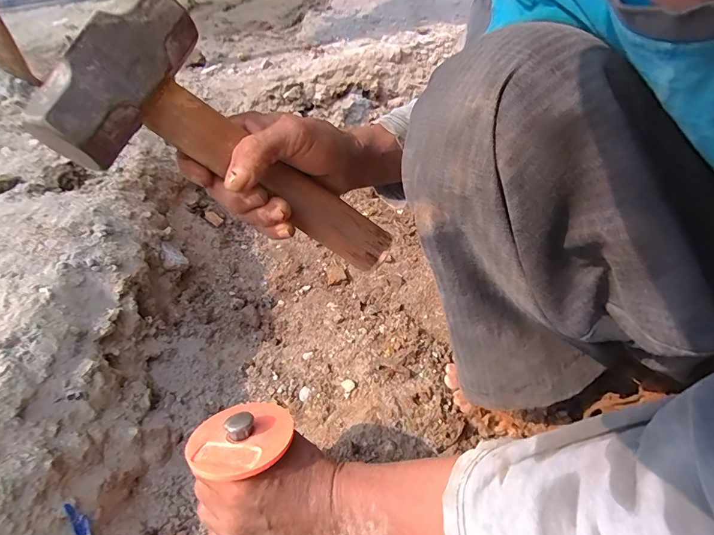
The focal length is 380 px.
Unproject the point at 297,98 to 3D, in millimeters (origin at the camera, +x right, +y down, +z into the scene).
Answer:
(-132, -377, 846)

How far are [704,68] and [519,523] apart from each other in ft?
0.678

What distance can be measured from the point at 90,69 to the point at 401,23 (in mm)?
1061

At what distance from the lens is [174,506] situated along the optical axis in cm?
34.9

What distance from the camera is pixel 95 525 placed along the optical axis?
0.991ft

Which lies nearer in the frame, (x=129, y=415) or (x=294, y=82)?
(x=129, y=415)

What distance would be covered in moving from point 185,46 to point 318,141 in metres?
0.101

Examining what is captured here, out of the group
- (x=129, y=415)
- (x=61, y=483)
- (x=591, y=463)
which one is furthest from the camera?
(x=129, y=415)

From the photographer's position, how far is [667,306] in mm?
182

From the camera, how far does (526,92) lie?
0.159m

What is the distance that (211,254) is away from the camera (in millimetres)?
601

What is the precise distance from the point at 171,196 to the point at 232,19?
130.0 cm

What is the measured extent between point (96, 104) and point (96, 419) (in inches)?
11.21

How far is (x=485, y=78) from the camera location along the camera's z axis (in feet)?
0.563

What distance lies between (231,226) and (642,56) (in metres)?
0.613

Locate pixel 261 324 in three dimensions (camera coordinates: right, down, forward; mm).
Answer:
(-137, 81, 547)

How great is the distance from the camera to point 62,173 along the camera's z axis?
51.6 centimetres

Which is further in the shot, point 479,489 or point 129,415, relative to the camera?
point 129,415

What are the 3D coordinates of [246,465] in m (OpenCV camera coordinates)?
(-0.076, 0.138, 0.266)

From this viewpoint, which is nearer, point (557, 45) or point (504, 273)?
point (557, 45)

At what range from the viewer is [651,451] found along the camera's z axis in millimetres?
161

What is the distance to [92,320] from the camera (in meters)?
0.385

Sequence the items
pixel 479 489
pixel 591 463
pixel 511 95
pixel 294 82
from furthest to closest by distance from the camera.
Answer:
pixel 294 82, pixel 479 489, pixel 591 463, pixel 511 95
